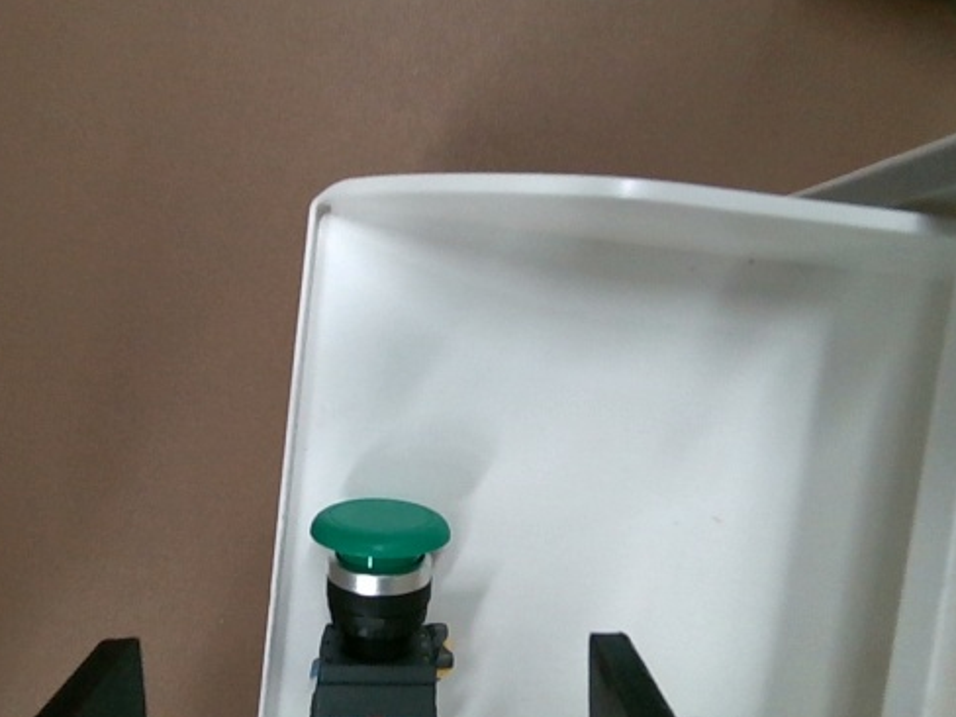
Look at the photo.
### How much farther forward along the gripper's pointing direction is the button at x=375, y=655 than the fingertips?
~37 millimetres

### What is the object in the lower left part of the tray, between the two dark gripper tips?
A green push button

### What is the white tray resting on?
A brown surface

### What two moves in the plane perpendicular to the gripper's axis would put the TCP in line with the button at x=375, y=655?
Right 0 millimetres / down 20 millimetres

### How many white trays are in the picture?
There is one white tray.

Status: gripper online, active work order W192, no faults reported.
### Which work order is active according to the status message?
The active work order is W192.

